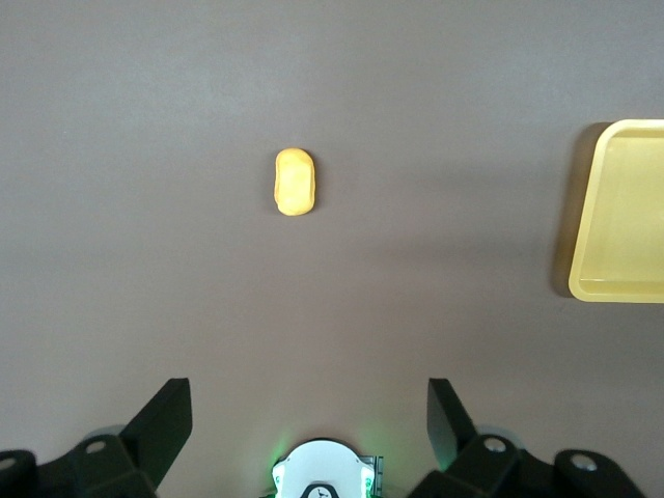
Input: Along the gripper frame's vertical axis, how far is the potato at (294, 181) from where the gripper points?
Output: Up 12.6 centimeters.
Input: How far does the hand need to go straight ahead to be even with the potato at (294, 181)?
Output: 39.0 centimeters.
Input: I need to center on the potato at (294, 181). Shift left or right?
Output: Left.
